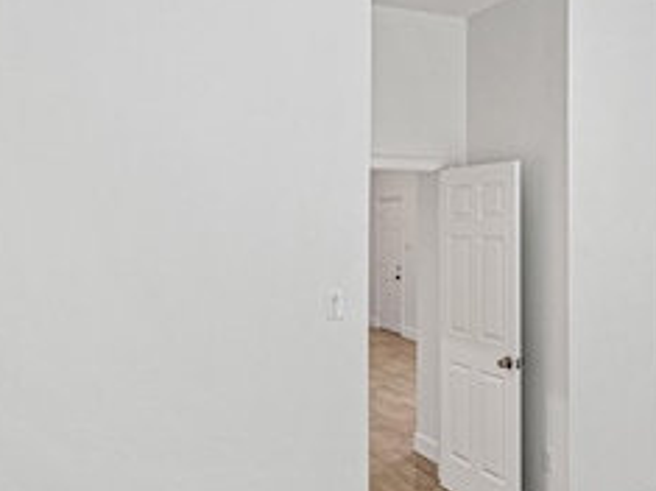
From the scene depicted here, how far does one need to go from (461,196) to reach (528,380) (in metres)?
1.13

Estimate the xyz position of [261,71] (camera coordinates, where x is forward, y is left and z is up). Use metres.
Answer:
(3.35, 0.24, 0.70)

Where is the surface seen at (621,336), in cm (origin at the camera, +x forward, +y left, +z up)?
(407, -157, -49)

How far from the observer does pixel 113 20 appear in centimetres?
316

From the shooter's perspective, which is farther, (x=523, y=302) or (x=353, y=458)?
(x=523, y=302)

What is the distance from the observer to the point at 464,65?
4894 mm

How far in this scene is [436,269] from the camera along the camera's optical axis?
5.23 metres

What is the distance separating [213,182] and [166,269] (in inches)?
14.7

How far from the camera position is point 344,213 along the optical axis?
3.46 meters

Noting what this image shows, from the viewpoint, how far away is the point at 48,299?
122 inches

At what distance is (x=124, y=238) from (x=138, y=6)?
2.82ft

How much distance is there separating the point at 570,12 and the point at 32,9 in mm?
2406

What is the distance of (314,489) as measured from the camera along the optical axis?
11.3 feet

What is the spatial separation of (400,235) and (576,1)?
7.75 metres

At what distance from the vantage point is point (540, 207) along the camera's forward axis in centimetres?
417

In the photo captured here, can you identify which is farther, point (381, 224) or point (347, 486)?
point (381, 224)

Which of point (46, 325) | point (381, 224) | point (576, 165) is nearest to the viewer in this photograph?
point (46, 325)

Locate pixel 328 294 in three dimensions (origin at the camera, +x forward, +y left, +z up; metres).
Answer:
(3.45, -0.03, -0.20)

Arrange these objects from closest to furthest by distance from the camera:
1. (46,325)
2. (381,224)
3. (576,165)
(46,325), (576,165), (381,224)

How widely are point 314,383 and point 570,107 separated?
6.15 ft

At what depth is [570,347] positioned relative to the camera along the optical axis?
3967 millimetres

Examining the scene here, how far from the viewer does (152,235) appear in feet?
10.6

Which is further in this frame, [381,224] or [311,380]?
[381,224]
